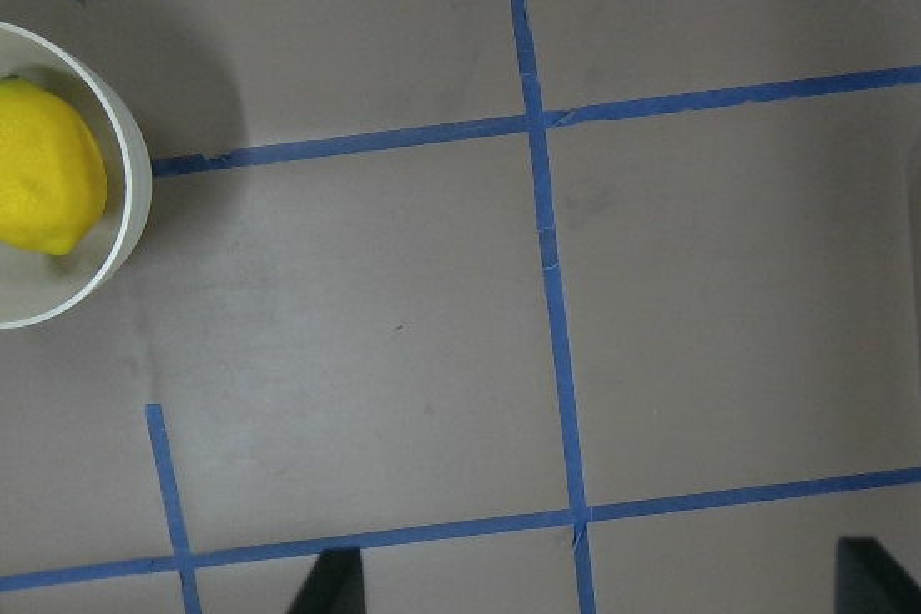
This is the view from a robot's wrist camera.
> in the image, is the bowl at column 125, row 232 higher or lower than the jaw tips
higher
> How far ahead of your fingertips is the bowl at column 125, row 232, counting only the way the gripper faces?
about 22.5 cm
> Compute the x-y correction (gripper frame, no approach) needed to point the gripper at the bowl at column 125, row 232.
left: 21.6 cm, then up: 5.9 cm
